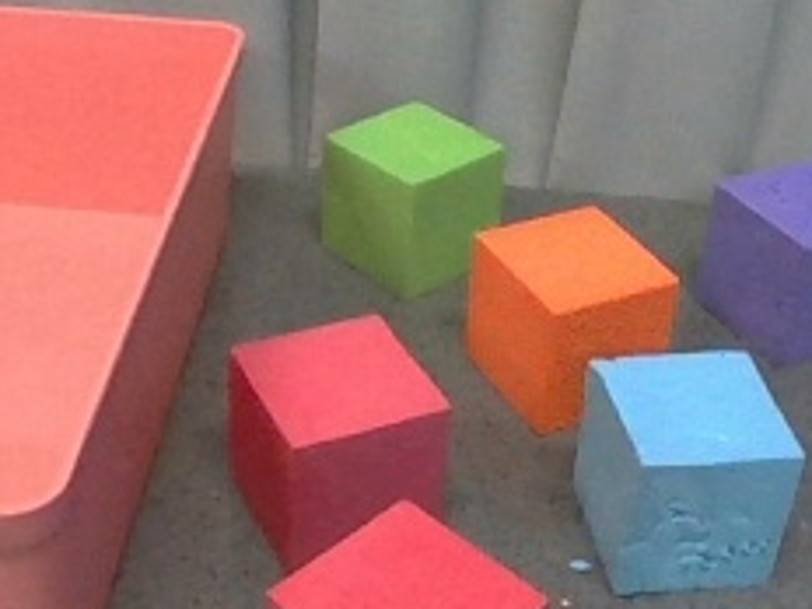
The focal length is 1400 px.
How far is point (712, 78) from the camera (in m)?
0.675
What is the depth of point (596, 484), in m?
0.504
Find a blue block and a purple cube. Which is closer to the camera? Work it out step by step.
Blue block: at (687, 456), depth ≈ 45.9 cm
Purple cube: at (803, 250), depth ≈ 57.6 cm
Depths: 45.9 < 57.6
Closer to the camera: blue block
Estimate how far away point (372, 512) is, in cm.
48.5
